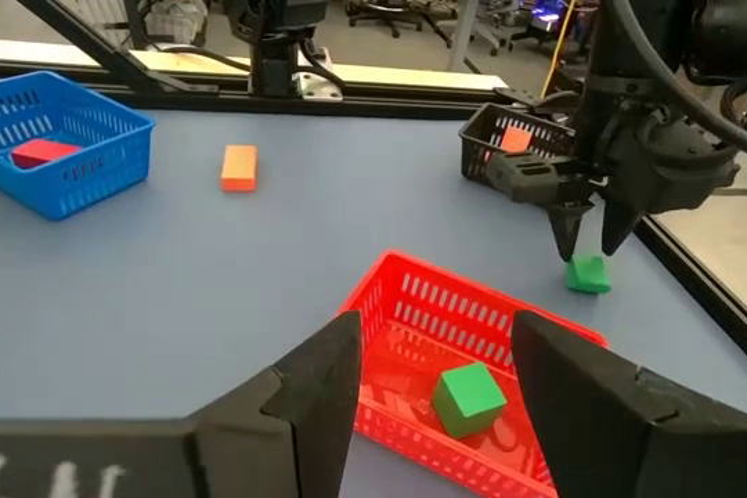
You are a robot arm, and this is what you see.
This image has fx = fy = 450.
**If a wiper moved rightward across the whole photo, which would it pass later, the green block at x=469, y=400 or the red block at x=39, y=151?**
the green block

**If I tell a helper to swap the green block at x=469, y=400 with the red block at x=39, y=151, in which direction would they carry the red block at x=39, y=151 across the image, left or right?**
right

